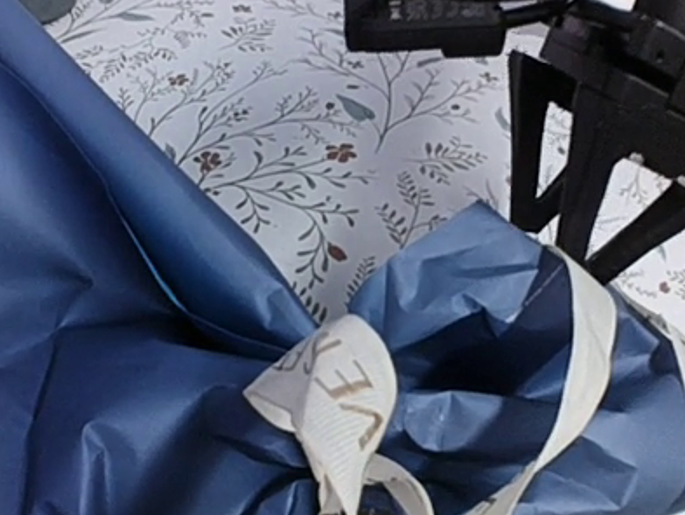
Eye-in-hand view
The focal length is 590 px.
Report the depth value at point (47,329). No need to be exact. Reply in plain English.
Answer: Point (47,329) appears at a camera distance of 19 cm.
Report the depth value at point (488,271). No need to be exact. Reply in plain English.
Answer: Point (488,271) appears at a camera distance of 18 cm.
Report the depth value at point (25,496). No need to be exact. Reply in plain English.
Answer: Point (25,496) appears at a camera distance of 14 cm.
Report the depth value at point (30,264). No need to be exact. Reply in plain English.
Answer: Point (30,264) appears at a camera distance of 19 cm.
